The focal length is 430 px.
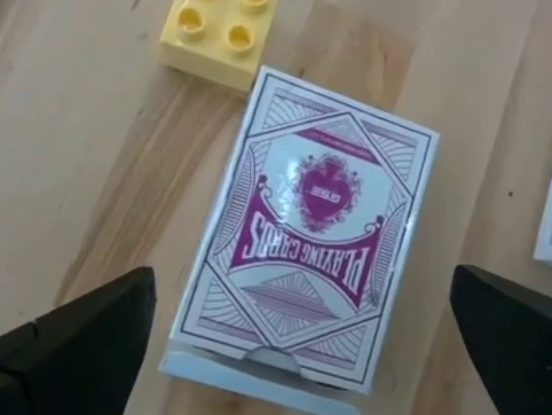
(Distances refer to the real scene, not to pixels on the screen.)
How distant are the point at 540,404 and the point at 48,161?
0.486 ft

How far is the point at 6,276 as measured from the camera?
5.41 inches

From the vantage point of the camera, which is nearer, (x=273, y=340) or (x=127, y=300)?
(x=127, y=300)

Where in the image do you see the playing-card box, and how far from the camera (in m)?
(308,241), 0.136 m

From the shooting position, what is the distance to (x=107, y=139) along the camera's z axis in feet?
0.479

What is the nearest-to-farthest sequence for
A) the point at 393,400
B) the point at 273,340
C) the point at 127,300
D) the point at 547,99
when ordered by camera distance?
the point at 127,300
the point at 273,340
the point at 393,400
the point at 547,99

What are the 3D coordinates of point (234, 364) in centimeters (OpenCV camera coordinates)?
(-1.2, 4.7, 12.8)

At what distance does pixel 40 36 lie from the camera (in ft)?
0.474

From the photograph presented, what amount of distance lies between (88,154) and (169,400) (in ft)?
0.285

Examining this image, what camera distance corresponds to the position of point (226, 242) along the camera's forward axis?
0.433ft

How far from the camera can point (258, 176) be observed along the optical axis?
5.32 inches

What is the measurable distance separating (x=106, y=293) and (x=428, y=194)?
4.85 inches

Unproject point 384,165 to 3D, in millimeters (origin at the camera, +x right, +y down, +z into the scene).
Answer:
(35, -14, 142)

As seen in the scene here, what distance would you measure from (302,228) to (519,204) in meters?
0.095

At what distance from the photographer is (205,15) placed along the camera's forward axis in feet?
0.434

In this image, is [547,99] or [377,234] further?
[547,99]

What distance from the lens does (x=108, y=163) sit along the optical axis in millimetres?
146

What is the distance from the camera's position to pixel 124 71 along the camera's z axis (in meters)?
0.149
